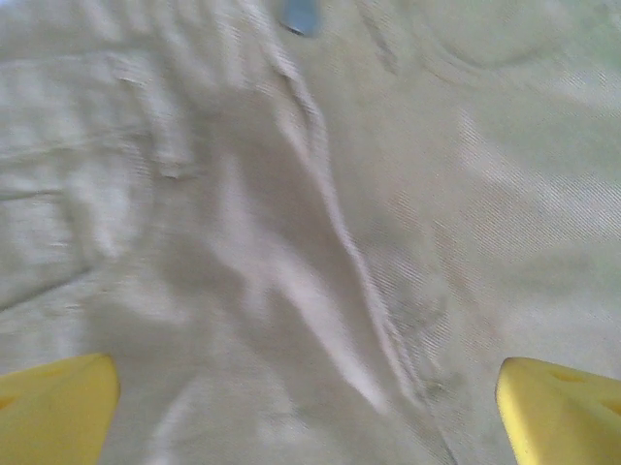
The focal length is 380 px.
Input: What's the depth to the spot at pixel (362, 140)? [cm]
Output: 17.6
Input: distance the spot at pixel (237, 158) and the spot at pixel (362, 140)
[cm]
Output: 5.8
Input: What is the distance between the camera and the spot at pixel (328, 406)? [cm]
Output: 18.4
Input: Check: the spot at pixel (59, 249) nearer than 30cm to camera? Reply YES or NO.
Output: YES
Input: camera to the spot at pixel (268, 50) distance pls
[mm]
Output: 164
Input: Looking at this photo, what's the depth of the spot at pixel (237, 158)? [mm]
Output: 165
